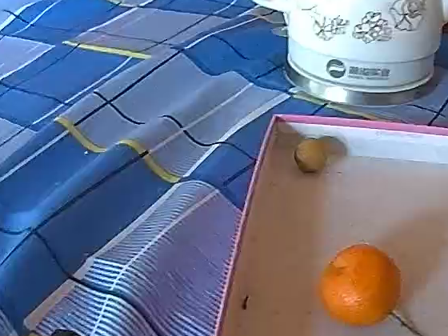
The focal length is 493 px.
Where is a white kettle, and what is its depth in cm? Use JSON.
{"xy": [362, 8], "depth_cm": 39.9}
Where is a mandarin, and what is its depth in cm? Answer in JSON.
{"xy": [360, 282], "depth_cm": 23.6}
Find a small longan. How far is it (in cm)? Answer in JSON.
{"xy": [310, 156], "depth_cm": 35.5}
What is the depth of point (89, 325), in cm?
24.7
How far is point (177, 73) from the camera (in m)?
0.465
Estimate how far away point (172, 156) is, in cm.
37.1
